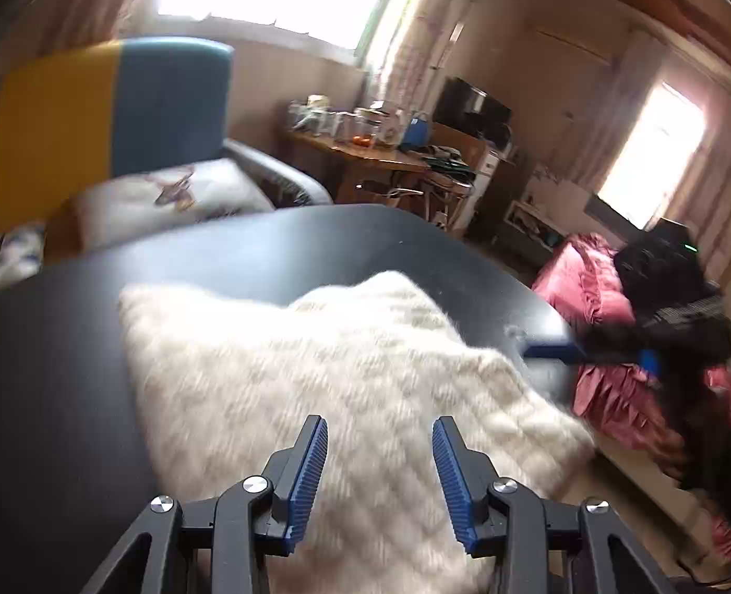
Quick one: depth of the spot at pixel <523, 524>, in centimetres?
5.3 cm
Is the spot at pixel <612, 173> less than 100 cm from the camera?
Nope
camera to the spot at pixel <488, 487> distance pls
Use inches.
2.7 in
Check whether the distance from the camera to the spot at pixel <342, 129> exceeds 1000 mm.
Yep
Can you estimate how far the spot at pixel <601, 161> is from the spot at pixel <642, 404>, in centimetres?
255.2 cm
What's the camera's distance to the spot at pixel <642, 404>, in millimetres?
735 mm
